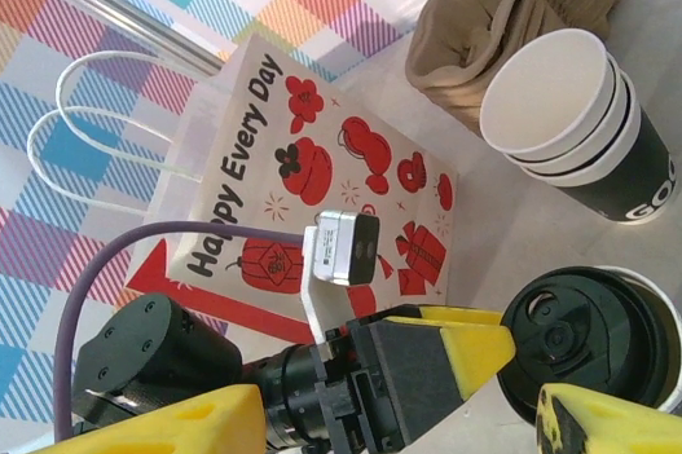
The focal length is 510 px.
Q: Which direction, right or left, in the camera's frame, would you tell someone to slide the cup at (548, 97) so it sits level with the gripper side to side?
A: left
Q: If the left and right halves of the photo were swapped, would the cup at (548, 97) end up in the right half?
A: no
